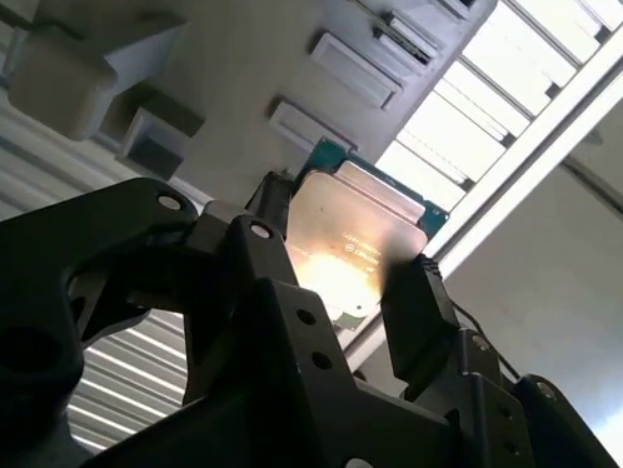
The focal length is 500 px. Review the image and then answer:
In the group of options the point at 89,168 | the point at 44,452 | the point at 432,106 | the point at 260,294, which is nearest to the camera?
the point at 44,452

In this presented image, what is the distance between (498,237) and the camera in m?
1.273

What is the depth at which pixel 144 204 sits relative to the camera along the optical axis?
0.102 metres

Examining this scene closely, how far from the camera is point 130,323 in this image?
0.100 metres

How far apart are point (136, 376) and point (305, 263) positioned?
0.357 metres

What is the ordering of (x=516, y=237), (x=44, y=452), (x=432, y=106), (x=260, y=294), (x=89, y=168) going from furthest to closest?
(x=516, y=237)
(x=89, y=168)
(x=432, y=106)
(x=260, y=294)
(x=44, y=452)

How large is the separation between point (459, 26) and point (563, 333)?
4.496ft

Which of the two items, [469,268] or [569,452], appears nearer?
[569,452]

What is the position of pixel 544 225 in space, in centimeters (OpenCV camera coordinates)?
(60.2, -2.1, 125.1)

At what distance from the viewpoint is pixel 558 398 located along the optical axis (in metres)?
0.106

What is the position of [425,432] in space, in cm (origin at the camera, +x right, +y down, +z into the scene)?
(1.9, 3.3, 8.0)

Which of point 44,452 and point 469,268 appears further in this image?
point 469,268

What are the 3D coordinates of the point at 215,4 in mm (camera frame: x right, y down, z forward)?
(-55, -132, 290)

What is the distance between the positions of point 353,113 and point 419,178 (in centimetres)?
6.8

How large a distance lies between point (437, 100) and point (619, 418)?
1733 millimetres

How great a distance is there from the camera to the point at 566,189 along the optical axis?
120.3 centimetres

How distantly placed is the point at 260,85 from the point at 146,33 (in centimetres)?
8.5

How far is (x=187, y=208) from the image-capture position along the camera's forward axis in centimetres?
10.9

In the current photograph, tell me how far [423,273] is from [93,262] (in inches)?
3.44

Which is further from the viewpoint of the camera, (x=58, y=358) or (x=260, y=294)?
(x=260, y=294)

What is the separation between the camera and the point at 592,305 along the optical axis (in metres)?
1.365

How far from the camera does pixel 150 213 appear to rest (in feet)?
0.329

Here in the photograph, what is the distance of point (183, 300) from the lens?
104mm
